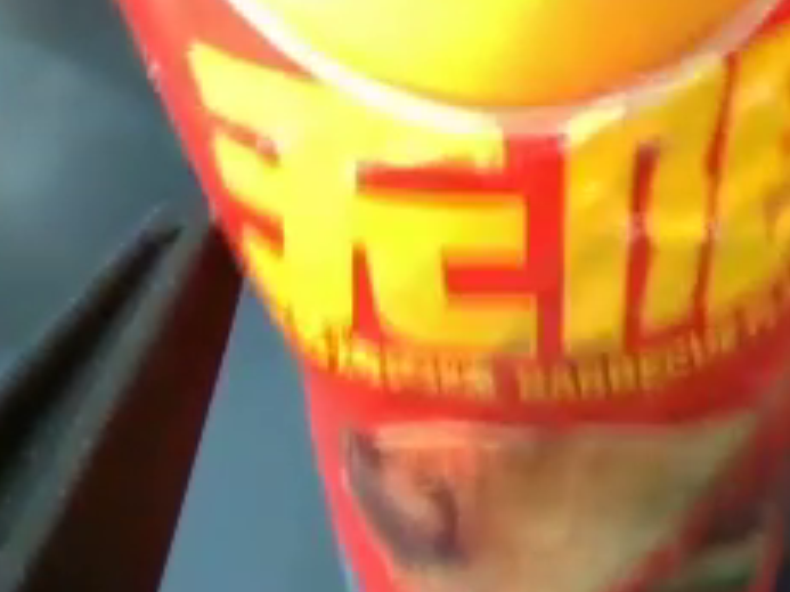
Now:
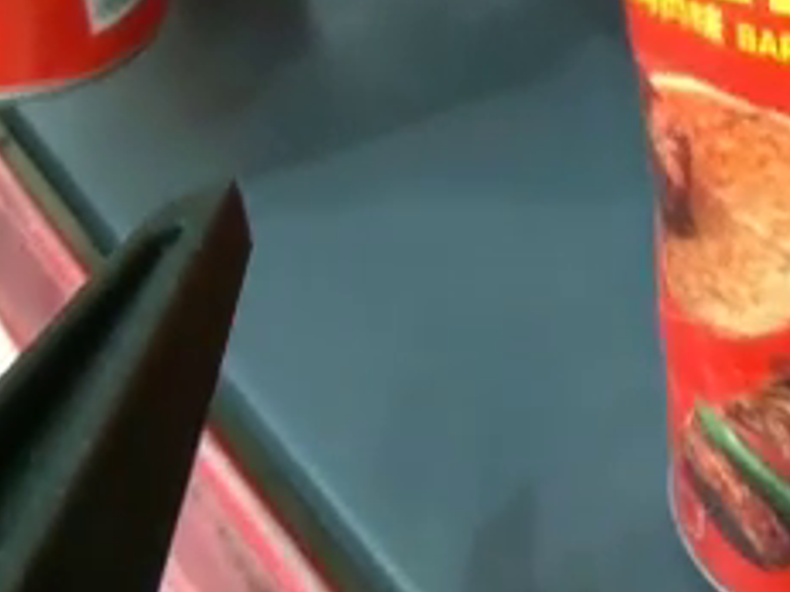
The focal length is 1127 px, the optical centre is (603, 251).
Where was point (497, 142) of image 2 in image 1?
hidden
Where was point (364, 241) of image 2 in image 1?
hidden
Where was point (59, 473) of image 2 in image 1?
on the gripper
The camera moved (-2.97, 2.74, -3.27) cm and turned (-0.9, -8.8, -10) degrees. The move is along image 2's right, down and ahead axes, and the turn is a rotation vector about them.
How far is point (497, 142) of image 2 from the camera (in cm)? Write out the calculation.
Match in image 1: hidden, so can't triangulate
Depth by eye ≈ 26.6 cm
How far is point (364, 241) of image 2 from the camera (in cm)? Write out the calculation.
Match in image 1: hidden, so can't triangulate
Depth by eye ≈ 24.4 cm
